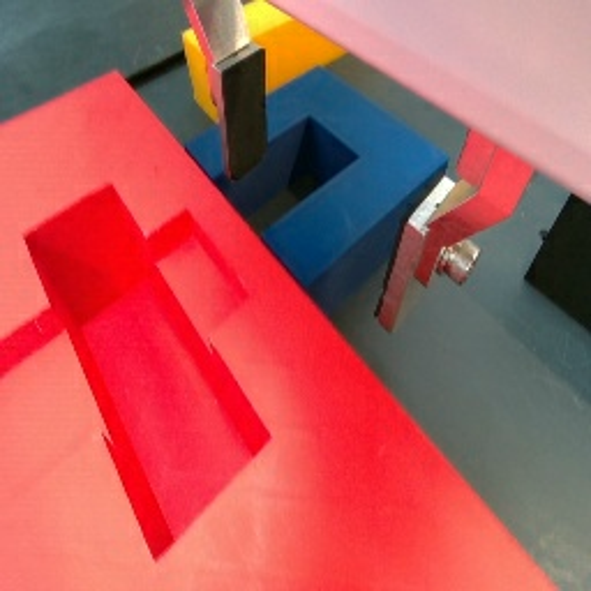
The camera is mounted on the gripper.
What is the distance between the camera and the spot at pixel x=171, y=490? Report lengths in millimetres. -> ~133 millimetres
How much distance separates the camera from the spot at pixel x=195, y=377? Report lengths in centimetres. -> ~15.4 centimetres
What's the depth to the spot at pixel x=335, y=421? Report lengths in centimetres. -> ~9.5 centimetres
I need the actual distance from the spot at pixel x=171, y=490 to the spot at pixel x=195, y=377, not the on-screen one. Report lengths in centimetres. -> ~3.6 centimetres
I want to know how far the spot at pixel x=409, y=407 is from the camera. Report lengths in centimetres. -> ~15.3 centimetres
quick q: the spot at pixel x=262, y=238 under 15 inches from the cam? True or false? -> true
